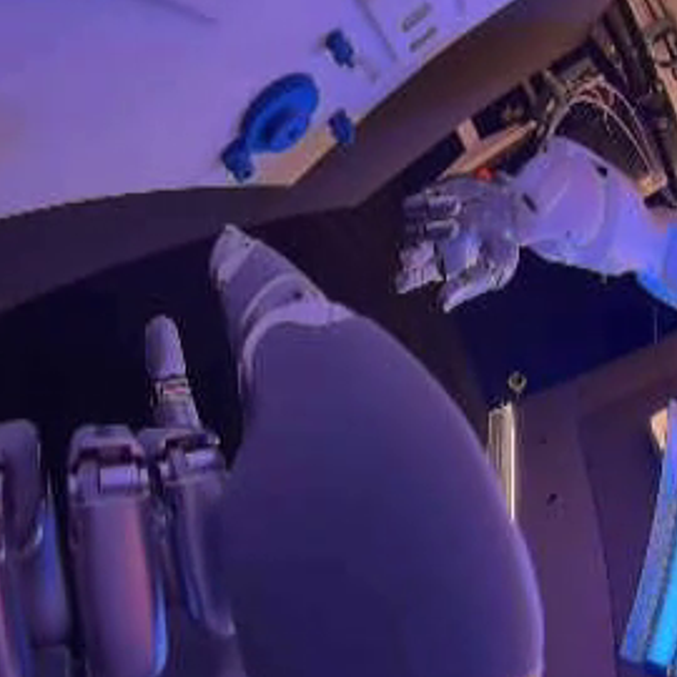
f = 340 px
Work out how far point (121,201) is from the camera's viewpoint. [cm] 20.5
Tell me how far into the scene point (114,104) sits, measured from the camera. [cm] 12.4
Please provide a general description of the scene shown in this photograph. A robotic hand with jointed fingers occupies the foreground, and a second robotic hand and forearm are visible at the right. A pale surface at the top holds several blue parts, including a round one. The scene is bathed in purple light, with exposed wires and equipment in the upper right.
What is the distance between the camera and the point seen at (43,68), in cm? 8.1
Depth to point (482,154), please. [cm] 146.1
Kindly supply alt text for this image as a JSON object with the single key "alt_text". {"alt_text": "Two robotic hands beside a pale surface holding blue parts, under purple lighting"}
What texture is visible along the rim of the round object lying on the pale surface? The rim appears ridged, with small notches or teeth along it.
